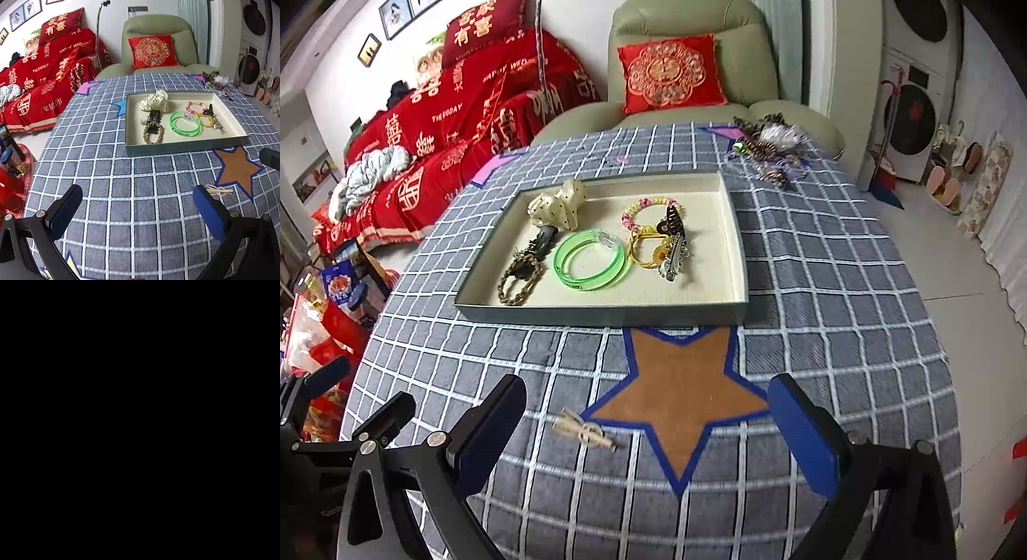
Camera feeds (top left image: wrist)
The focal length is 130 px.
Need to know if the spot at x=243, y=200 is further from the camera than the red-covered sofa at x=39, y=75.

no

What's farther from the viewpoint: the spotted cream scrunchie at x=154, y=101 or the spot at x=32, y=87?

the spot at x=32, y=87

Tell me whether the shallow cream-lined tray at x=230, y=120 is closer to the camera than the spot at x=58, y=124.

yes

I want to know how far the spot at x=195, y=75 is from the camera. Use cm. No need to be exact. Say it as you would aloud.

fifty-eight centimetres

Please compare the spot at x=107, y=205 and the spot at x=188, y=103 and say which is nearer to the camera.

the spot at x=107, y=205

Where along the depth axis is the spot at x=210, y=173, counting from the camera? Use cm. No need to be exact. Say it as you would aloud.

twenty-two centimetres

